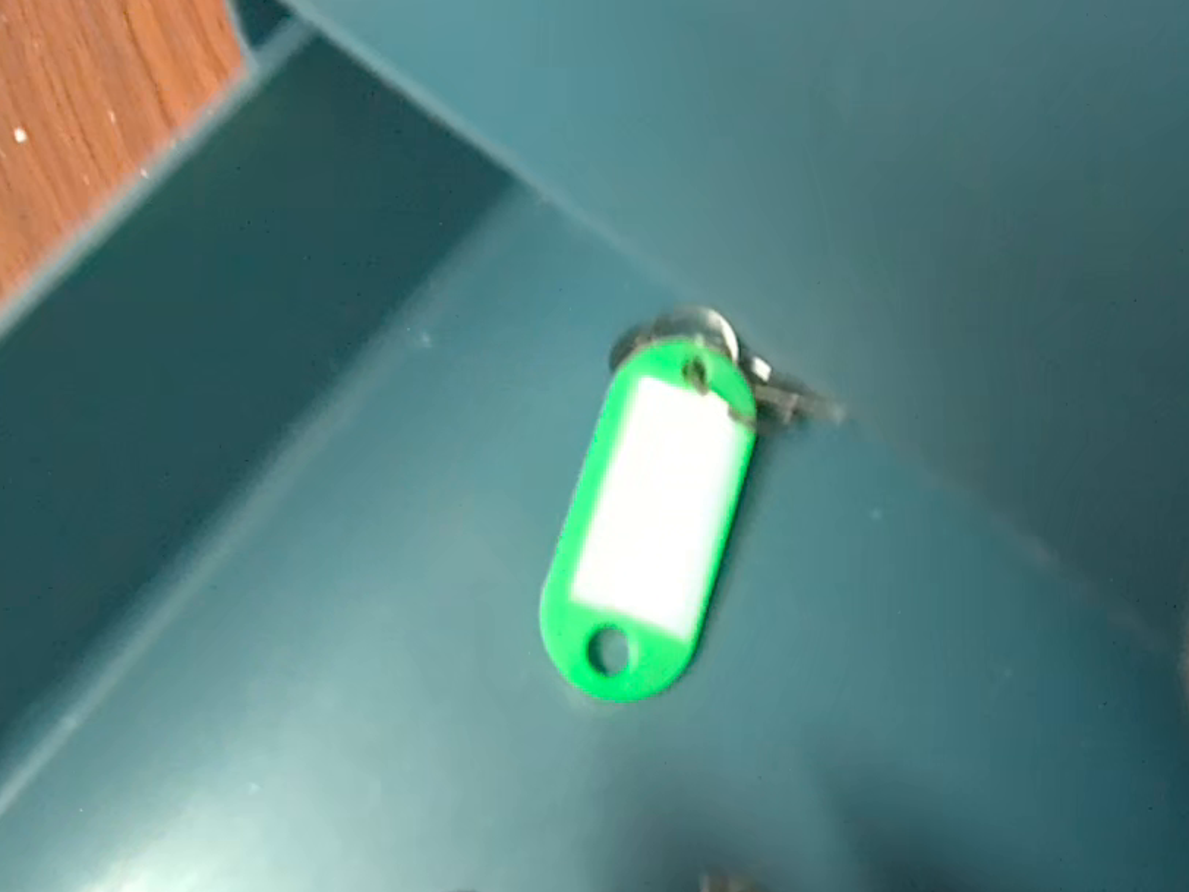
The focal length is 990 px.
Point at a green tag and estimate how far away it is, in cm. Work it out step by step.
Position in the image: (653, 508)
Opposite edges: (574, 497), (725, 542)
Size in the image = √((725 − 574)² + (542 − 497)²) = 158 px
Physical size ≈ 2.3 cm
Distance from the camera = focal length × physical size ÷ size in the image = 990 × 2.3 ÷ 158 = 14.4 cm
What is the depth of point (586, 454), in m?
0.156
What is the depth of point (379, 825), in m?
0.144
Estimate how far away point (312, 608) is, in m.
0.154
